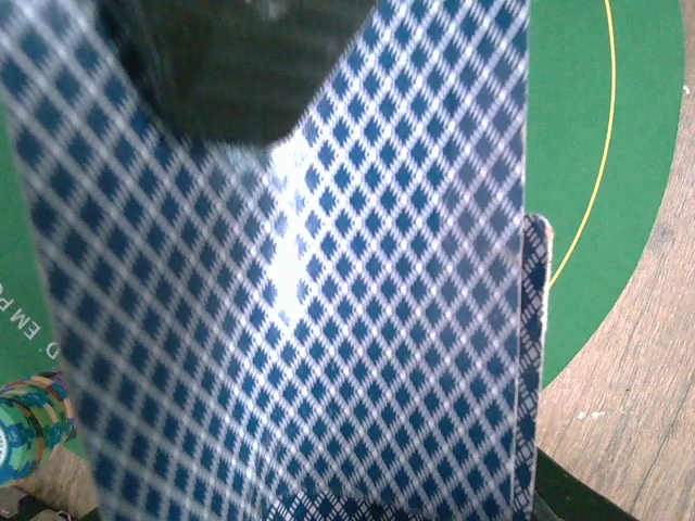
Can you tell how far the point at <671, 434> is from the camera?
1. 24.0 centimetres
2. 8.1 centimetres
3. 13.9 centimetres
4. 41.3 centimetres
1
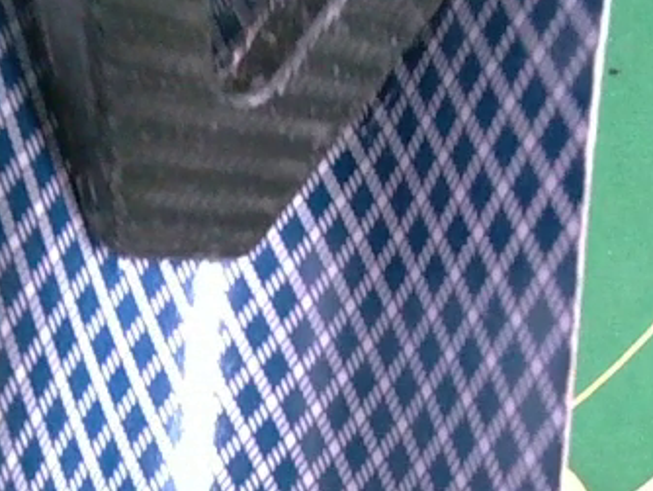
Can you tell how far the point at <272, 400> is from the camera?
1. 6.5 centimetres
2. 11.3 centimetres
1
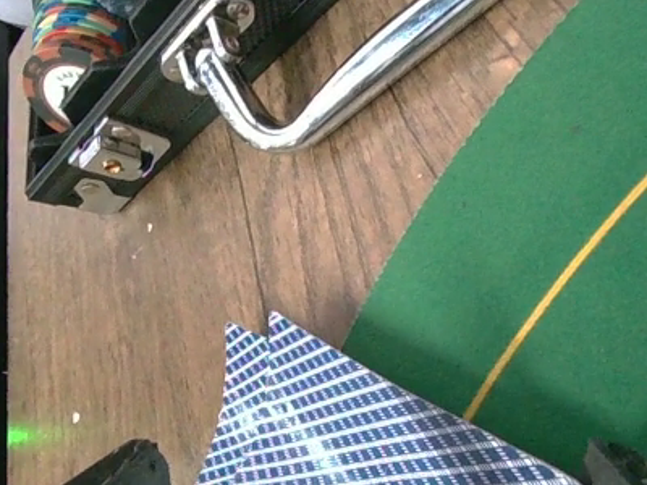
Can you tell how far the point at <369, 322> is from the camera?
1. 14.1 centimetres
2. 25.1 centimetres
1
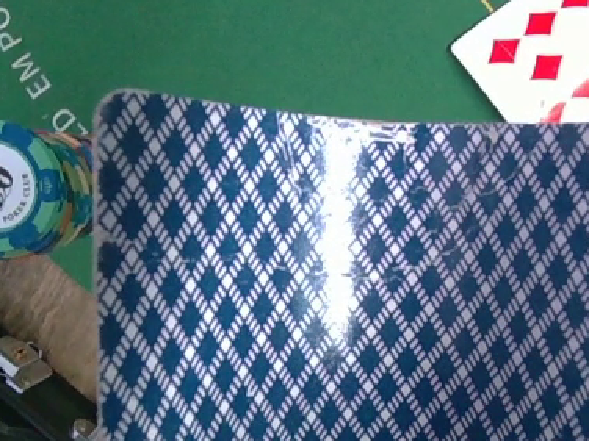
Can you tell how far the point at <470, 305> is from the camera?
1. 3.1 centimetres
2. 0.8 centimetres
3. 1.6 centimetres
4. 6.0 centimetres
4
